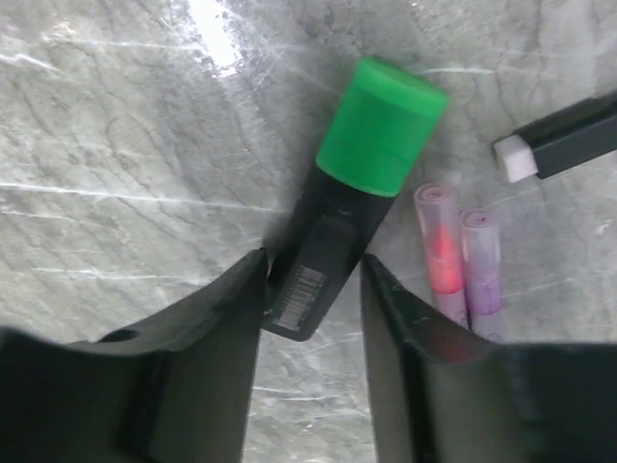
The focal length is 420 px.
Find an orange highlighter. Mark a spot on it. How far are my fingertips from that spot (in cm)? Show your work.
Where the fingertips would meet: pixel (313, 261), depth ≈ 14.9 cm
Orange highlighter: pixel (435, 198), depth ≈ 13.6 cm
Ahead = object depth − fingertip depth = 13.6 − 14.9 = -1.3 cm
Right of the fingertips ≈ 4.0 cm
Down from the fingertips ≈ -2.2 cm
Straight-line distance = √(ahead² + right² + down²) = √((-1.3)² + 4.0² + (-2.2)²) = 4.7 cm
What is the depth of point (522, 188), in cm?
13.6
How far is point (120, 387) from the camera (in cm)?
4.9
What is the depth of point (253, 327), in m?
0.12
